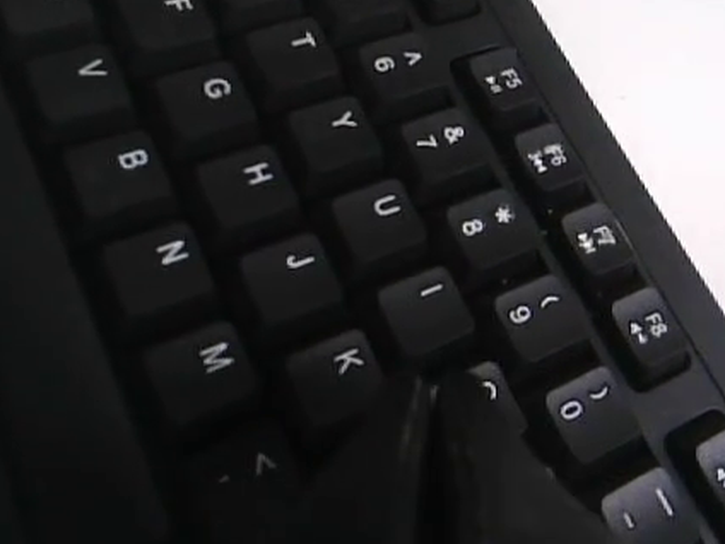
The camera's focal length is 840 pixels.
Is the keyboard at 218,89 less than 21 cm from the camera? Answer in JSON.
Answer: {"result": true}
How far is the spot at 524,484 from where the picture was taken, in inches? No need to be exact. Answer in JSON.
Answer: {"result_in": 3}
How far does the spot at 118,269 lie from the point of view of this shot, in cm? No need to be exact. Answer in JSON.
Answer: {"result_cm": 14}
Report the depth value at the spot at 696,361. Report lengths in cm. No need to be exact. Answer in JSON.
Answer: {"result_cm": 16}
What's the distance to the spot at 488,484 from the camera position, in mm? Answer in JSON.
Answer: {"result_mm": 84}
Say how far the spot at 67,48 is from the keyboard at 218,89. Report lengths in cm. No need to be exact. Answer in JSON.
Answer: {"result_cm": 3}
